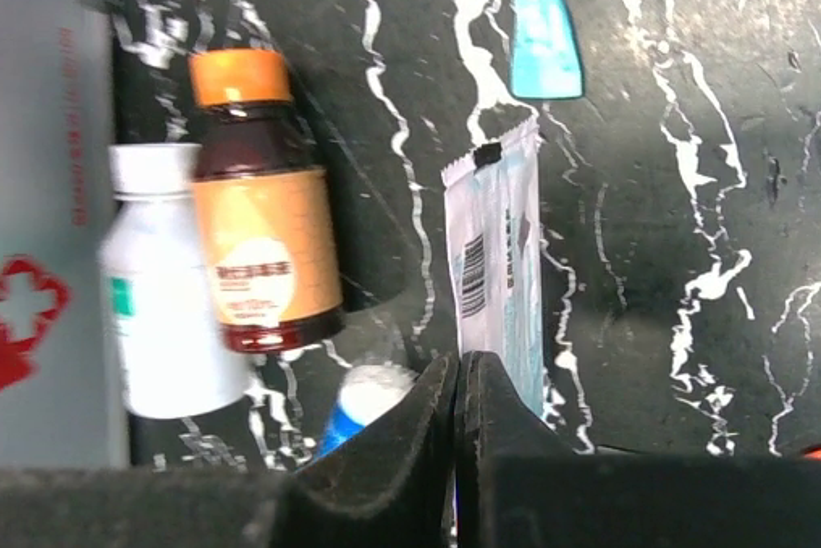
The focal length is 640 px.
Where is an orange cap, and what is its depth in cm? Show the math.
Position in the image: (227, 75)
Edges: (192, 79), (287, 73)
Apparent size = sqrt((287 - 192)^2 + (79 - 73)^2) = 95 px
Actual size ≈ 3.0 cm
Distance from the camera = focal length * actual size / apparent size = 640 * 3.0 / 95 = 20.2 cm
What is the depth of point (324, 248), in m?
0.221
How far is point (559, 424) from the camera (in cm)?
23.5
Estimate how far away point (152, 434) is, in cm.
30.3
